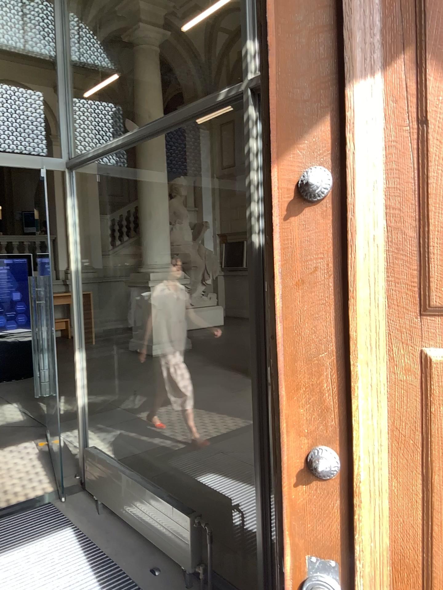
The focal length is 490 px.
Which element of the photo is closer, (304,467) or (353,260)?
(353,260)

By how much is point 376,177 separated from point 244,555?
2.45m

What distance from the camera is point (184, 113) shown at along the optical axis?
2.35 meters

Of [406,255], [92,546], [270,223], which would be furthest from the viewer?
[92,546]

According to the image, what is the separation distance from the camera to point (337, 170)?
0.88m

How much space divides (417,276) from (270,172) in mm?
337

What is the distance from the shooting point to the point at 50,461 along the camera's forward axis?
4.04m

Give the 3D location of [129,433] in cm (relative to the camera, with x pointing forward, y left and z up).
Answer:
(457, 85, -135)

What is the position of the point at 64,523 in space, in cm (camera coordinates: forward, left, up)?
(309, 98, -148)

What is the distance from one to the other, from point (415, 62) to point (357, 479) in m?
0.73

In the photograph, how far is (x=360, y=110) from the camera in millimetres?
845

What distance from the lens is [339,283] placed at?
90 cm

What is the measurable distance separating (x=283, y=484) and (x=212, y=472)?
9.77 feet

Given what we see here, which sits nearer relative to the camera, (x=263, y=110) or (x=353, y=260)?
(x=353, y=260)

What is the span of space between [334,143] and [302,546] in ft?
2.53

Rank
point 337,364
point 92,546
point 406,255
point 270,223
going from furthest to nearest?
1. point 92,546
2. point 270,223
3. point 337,364
4. point 406,255

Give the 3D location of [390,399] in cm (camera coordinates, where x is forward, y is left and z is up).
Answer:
(88, -30, -20)

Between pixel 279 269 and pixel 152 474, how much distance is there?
240 cm

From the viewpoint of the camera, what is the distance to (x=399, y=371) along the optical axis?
872 millimetres

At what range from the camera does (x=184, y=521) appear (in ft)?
8.07

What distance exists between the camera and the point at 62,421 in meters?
4.96

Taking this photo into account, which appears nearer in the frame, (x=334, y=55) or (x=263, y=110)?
(x=334, y=55)

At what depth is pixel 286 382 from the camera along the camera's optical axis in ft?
3.12
